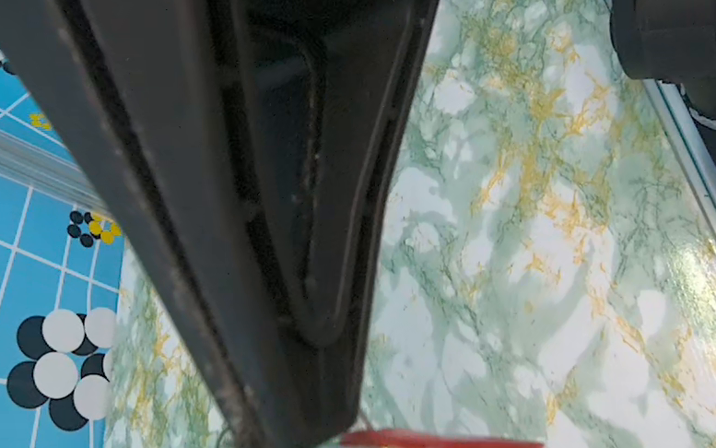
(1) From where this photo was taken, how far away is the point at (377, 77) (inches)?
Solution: 4.0 in.
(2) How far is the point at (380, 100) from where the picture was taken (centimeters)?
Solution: 9.9 cm.
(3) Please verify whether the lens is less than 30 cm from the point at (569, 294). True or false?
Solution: False.
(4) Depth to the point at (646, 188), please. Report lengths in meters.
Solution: 0.439 m.
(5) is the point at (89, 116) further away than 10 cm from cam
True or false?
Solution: False.
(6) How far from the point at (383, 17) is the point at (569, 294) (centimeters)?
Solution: 38.6 cm.
